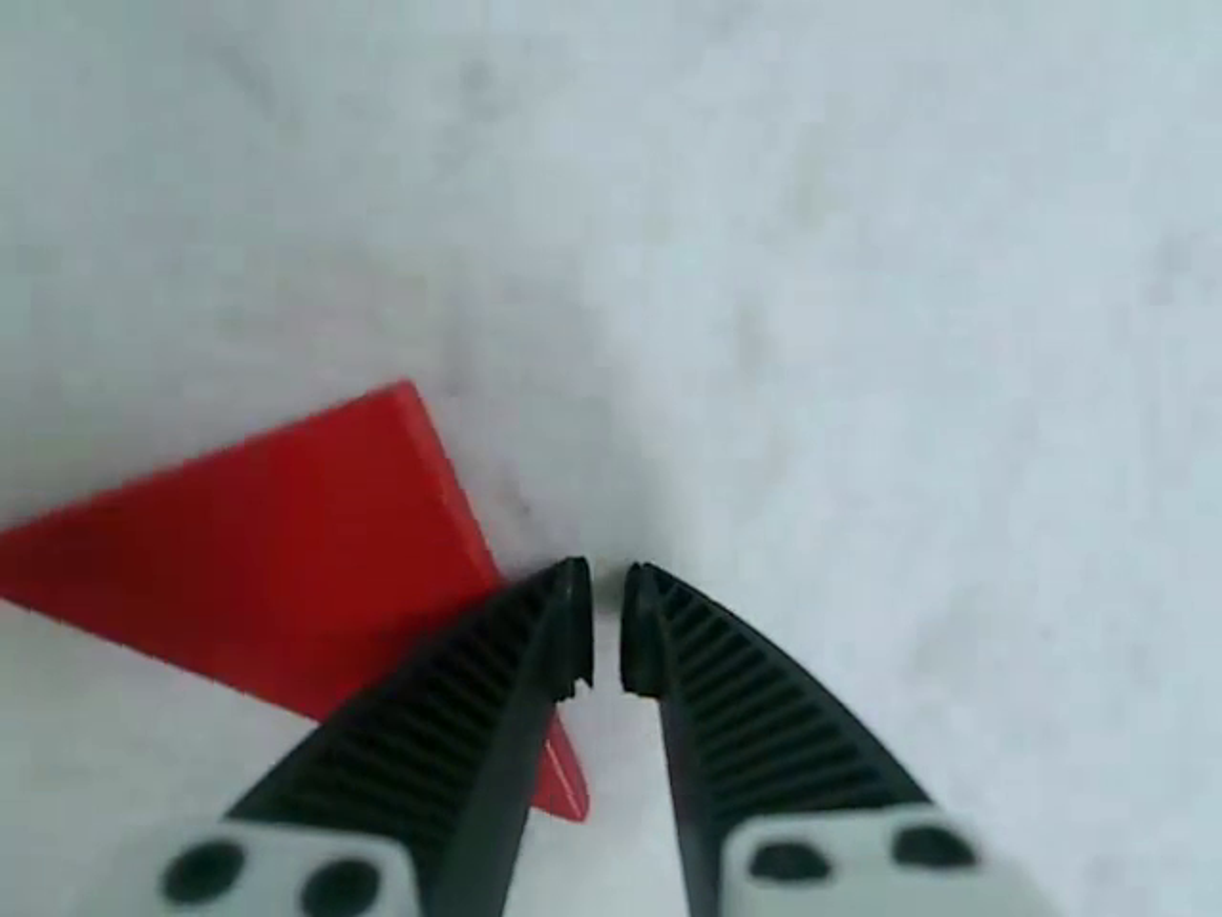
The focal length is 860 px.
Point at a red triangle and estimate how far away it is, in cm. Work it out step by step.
Pixel: (277, 564)
Opposite edges: (203, 458), (298, 712)
Size in the image = √((298 - 203)² + (712 - 458)²) = 271 px
Actual size ≈ 3.9 cm
Depth = focal length × actual size / size in the image = 860 × 3.9 / 271 = 12.4 cm
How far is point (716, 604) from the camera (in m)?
0.111
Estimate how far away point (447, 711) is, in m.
0.095
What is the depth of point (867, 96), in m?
0.105
